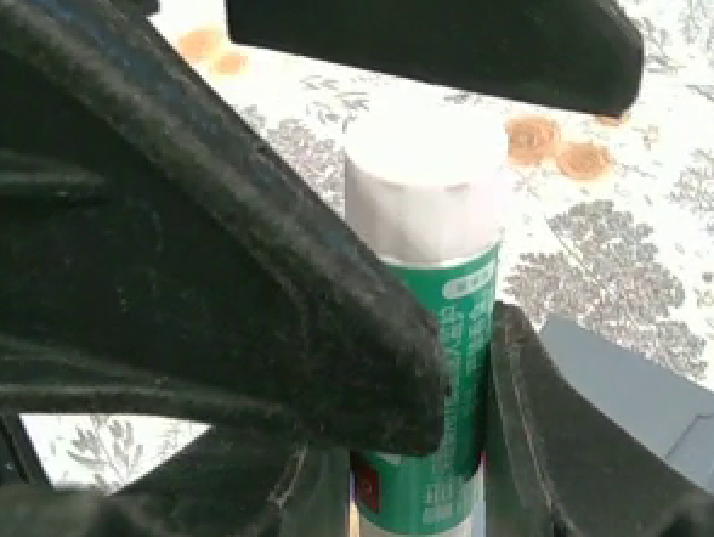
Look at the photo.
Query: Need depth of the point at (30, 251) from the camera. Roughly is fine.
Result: 9 cm
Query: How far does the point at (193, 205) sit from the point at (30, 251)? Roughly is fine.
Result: 2 cm
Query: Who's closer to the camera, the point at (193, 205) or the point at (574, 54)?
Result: The point at (193, 205)
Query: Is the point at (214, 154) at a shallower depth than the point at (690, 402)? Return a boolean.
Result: True
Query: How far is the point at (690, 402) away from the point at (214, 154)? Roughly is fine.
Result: 42 cm
